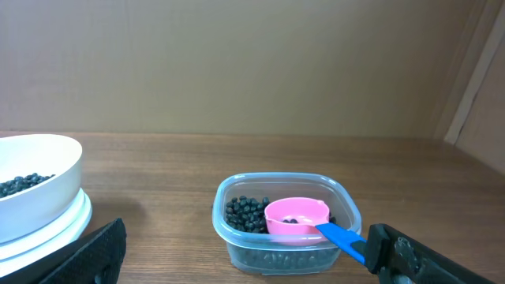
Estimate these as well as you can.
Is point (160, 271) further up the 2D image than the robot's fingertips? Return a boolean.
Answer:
False.
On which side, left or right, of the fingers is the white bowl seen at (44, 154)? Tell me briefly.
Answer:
I'd say left.
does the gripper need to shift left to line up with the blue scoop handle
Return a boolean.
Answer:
False
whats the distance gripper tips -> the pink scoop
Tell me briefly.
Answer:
Estimated at 0.245 meters.
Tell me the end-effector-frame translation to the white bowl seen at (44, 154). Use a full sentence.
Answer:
Move the gripper 0.295 meters to the left, 0.095 meters down and 0.247 meters forward.
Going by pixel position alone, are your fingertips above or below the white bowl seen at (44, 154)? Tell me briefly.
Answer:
The fingertips appear below the white bowl seen at (44, 154) in the picture.
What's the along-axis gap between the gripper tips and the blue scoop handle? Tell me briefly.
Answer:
That'd be 0.102 meters.
